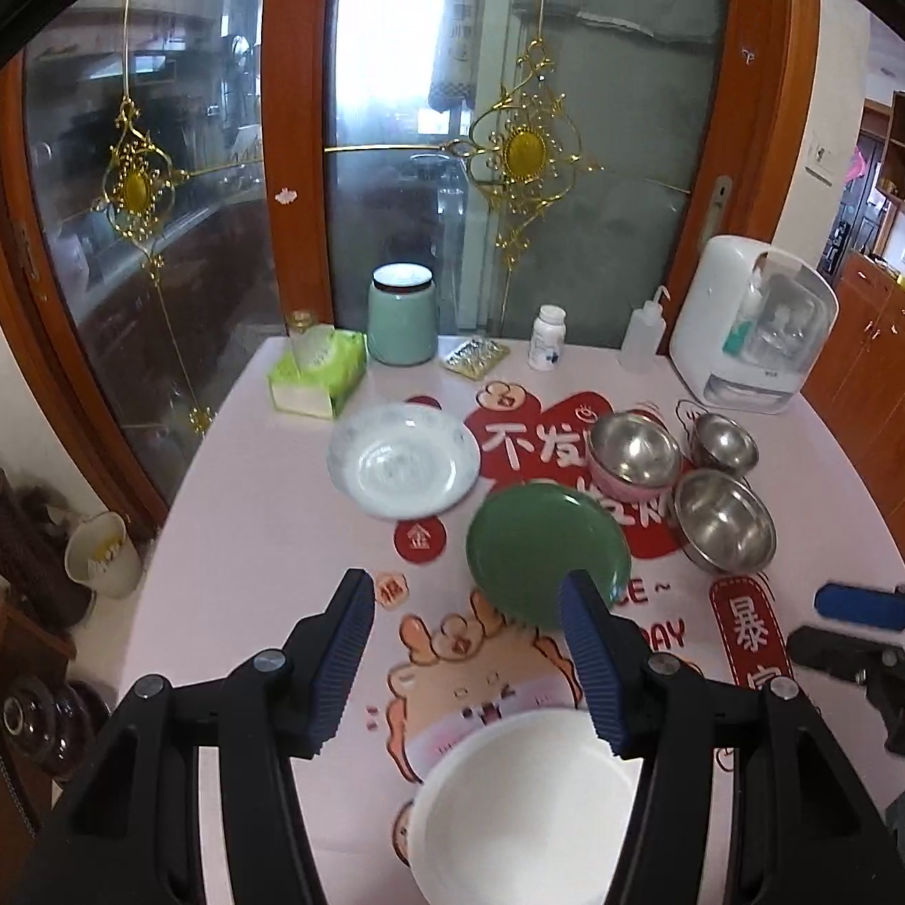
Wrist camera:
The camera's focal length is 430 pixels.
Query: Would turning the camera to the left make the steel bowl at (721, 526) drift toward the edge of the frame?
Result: yes
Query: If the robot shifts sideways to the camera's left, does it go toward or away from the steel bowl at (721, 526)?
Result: away from
